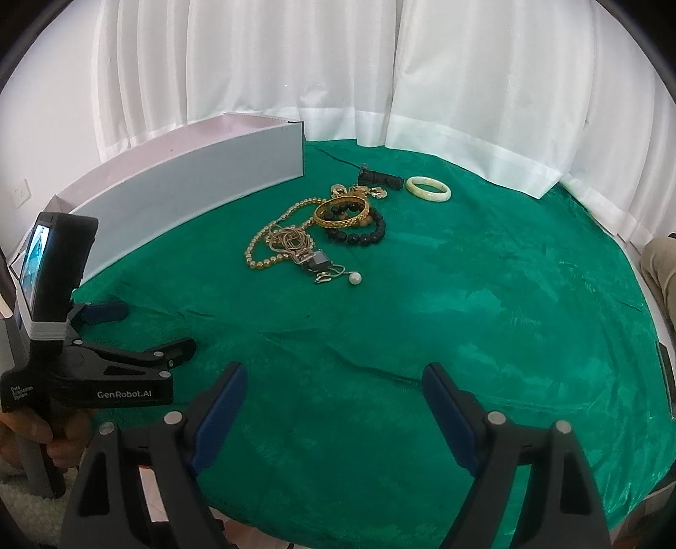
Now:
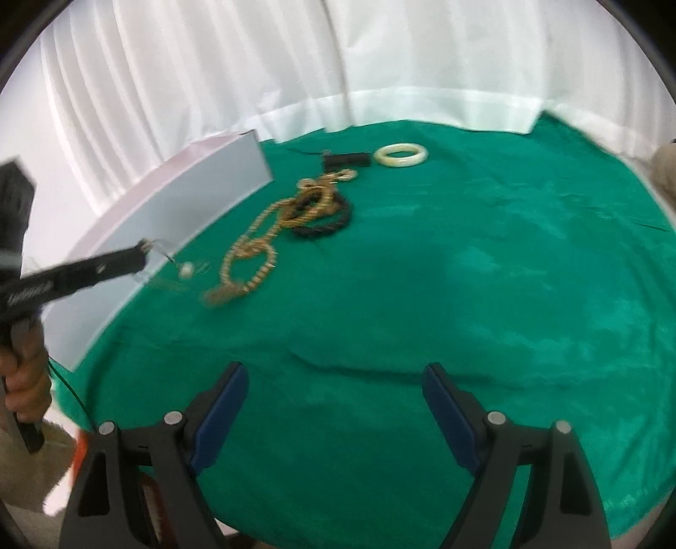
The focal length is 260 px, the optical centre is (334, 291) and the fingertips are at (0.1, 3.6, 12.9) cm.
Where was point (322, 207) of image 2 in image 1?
[359, 218]
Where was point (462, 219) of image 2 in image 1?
[478, 264]
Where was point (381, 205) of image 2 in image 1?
[409, 231]
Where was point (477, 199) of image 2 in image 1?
[492, 249]
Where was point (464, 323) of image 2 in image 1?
[473, 350]
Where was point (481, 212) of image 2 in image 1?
[494, 261]
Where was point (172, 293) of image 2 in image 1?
[186, 259]
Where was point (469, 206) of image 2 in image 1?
[484, 253]
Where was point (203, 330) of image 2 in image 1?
[222, 306]
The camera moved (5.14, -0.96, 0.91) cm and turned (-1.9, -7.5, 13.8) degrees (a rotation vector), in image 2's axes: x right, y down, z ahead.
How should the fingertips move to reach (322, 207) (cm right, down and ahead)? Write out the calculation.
Same point in image 1: (359, 218)
Lens distortion: small
Without the rotation = (359, 218) rotated by (1.9, 7.5, -13.8) degrees = (374, 199)
Shift in x = 374 - 322 = 52 px
Pixels from centre = 374 - 334 = 40 px
Depth = (focal length * move right - pixels from centre * move ahead) / shift = (260 * 5.14 - 40 * 0.91) / 52 = (1336.4 - 36.4) / 52 = 1300 / 52 = 25.0 cm
Right of the camera ≈ -1.2 cm
Down from the camera ≈ -8.4 cm
Offset = (right, down, depth) - fingertips = (-1.2, -8.4, 25.0) - (0.1, 3.6, 12.9) = (-1.3, -12.0, 12.1) cm
Between the fingers? no
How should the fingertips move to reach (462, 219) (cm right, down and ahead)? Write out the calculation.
Same point in image 1: (478, 264)
Lens distortion: too large to triangulate
Depth ≈ 20.6 cm
Right of the camera ≈ 11.5 cm
Down from the camera ≈ -6.5 cm
Offset = (right, down, depth) - fingertips = (11.5, -6.5, 20.6) - (0.1, 3.6, 12.9) = (11.4, -10.1, 7.7) cm
Between the fingers? no
